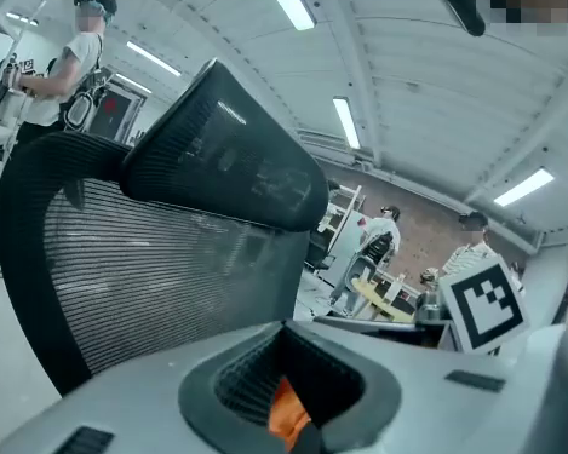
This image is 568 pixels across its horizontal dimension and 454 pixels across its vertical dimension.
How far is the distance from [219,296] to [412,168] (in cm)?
435.5

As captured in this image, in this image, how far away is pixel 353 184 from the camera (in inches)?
159.26

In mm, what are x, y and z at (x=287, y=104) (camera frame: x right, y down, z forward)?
(90, -2560, 3426)

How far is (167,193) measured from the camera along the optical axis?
168 millimetres

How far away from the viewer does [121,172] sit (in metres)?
0.123

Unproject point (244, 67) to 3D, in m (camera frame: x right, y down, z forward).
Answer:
(-0.657, -2.741, 2.512)

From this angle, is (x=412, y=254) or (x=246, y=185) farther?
(x=412, y=254)

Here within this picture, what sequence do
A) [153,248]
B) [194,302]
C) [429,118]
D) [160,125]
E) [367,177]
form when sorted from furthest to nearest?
[367,177], [429,118], [194,302], [153,248], [160,125]

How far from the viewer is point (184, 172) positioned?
171 mm

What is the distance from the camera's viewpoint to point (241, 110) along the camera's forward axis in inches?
8.21

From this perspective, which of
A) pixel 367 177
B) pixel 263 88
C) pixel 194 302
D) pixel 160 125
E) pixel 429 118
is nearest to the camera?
pixel 160 125

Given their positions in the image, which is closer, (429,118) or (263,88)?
(429,118)

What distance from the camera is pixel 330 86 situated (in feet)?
7.760

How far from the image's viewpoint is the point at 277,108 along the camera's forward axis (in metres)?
3.423

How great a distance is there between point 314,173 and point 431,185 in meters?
4.408

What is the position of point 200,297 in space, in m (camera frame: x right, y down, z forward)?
(-0.131, 0.111, 0.260)

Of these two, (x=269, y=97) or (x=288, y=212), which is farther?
(x=269, y=97)

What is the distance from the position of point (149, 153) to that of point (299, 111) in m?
4.173

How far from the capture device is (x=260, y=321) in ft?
1.315

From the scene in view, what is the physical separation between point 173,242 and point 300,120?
14.586ft

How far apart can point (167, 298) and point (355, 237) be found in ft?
11.638

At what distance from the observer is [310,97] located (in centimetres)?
286.3

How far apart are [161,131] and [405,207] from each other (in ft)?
14.048
